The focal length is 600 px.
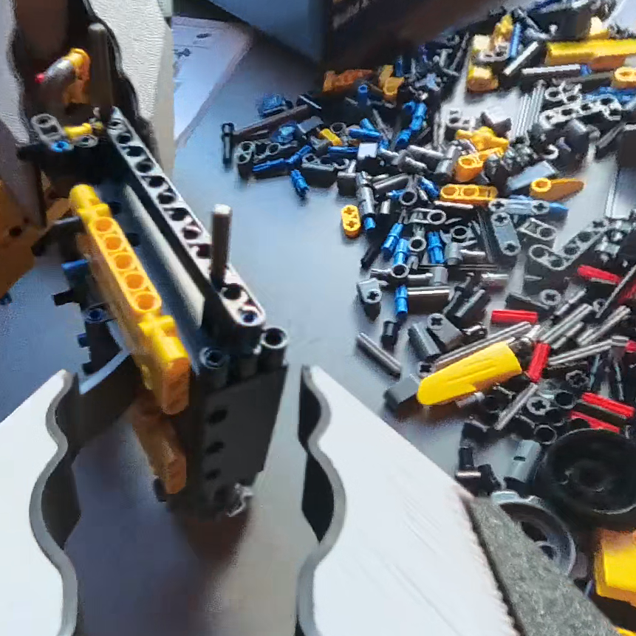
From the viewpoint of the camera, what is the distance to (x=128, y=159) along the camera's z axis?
17.9 cm

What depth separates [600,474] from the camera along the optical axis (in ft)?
0.689

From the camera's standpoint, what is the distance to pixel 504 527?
0.304 feet

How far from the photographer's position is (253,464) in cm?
17.7

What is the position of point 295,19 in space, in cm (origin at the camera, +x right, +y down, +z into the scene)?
(-1.7, -15.0, 35.3)

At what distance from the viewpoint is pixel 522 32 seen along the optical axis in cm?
35.9

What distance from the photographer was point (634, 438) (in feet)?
0.739

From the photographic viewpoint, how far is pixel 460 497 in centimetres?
9.8

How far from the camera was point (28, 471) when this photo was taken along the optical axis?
8.8cm

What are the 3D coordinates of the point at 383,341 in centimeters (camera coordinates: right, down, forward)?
(2.5, 1.3, 25.8)

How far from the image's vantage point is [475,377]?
0.240 m
